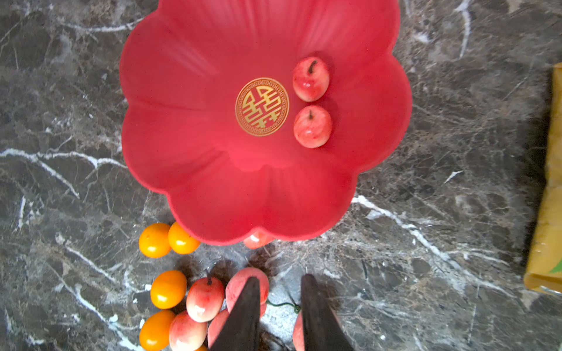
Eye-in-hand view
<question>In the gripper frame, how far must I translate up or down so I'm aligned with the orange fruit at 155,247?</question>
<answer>For the arm to point straight at the orange fruit at 155,247, its up/down shift in the end effector's frame is 6.1 centimeters down.</answer>
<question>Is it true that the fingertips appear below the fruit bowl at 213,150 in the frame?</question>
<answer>Yes.</answer>
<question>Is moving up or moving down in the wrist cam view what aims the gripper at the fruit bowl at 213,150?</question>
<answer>It has to go up to point at the fruit bowl at 213,150.</answer>
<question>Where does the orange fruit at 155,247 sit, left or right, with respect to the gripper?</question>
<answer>Hmm, left.</answer>
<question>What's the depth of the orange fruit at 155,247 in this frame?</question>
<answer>It's 19.7 centimeters away.</answer>
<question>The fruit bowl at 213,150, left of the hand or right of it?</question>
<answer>Hmm, left.</answer>
